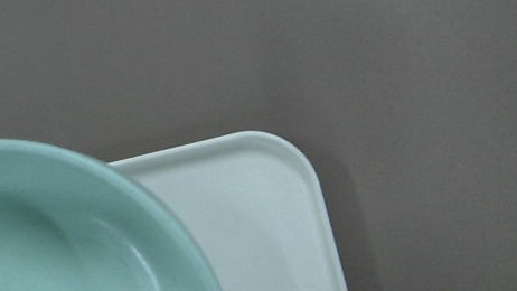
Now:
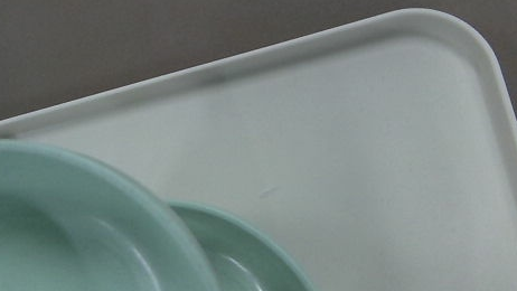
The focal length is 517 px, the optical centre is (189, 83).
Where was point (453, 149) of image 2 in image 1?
[284, 249]
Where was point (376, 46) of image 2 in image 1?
[226, 157]
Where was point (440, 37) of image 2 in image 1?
[275, 154]
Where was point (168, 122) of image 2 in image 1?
hidden
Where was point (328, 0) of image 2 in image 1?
[189, 114]
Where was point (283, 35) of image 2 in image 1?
[153, 142]
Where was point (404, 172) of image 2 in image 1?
[245, 267]
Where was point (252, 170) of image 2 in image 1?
hidden
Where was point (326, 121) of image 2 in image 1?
[184, 219]
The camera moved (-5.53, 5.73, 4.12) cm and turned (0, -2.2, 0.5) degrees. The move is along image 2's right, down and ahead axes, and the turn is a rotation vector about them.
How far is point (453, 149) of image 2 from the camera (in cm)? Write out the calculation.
Match in image 1: (284, 249)
Lens distortion: small
Without the rotation = (284, 249) rotated by (0, 2.2, -0.5) degrees = (306, 249)
Shift in x = 306 - 453 = -147 px
Pixels from centre = 306 - 189 = 117 px
Depth = (focal length × move right - pixels from centre × move ahead) / shift = (517 × (-5.53) - 117 × 4.12) / (-147) = (-2859.01 - 482.04) / (-147) = -3341.05 / (-147) = 22.7 cm
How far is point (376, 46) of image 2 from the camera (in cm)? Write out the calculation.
Match in image 1: (226, 157)
Lens distortion: small
Without the rotation = (226, 157) rotated by (0, 2.2, -0.5) degrees = (247, 157)
Shift in x = 247 - 376 = -129 px
Pixels from centre = 247 - 189 = 58 px
Depth = (focal length × move right - pixels from centre × move ahead) / shift = (517 × (-5.53) - 58 × 4.12) / (-129) = (-2859.01 - 238.96) / (-129) = -3097.97 / (-129) = 24.0 cm
